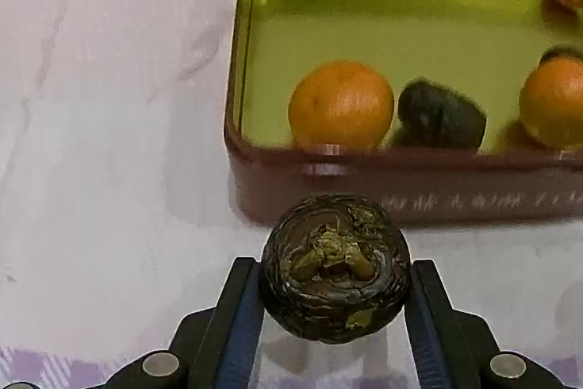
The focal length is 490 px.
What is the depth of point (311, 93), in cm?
18.4
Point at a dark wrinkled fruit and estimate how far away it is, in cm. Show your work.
Pixel: (335, 257)
Edge pixels: (261, 264), (408, 273)
Apparent size = sqrt((408 - 261)^2 + (273 - 264)^2) = 147 px
True size: about 3.5 cm
Depth = focal length * true size / apparent size = 490 * 3.5 / 147 = 11.7 cm
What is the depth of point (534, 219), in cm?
19.3
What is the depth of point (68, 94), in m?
0.21
